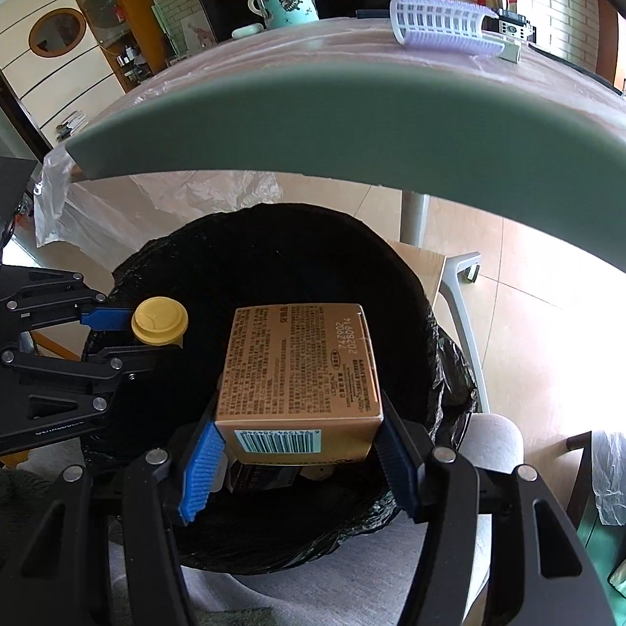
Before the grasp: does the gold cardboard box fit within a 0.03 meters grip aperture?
no
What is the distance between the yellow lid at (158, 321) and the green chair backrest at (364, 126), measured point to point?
0.146 meters
